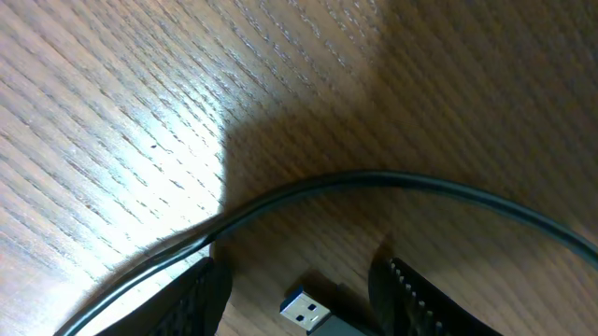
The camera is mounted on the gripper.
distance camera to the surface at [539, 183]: 86 mm
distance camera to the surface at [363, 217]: 91 mm
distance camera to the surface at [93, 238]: 94 mm
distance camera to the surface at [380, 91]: 78 mm
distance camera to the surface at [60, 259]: 97 mm
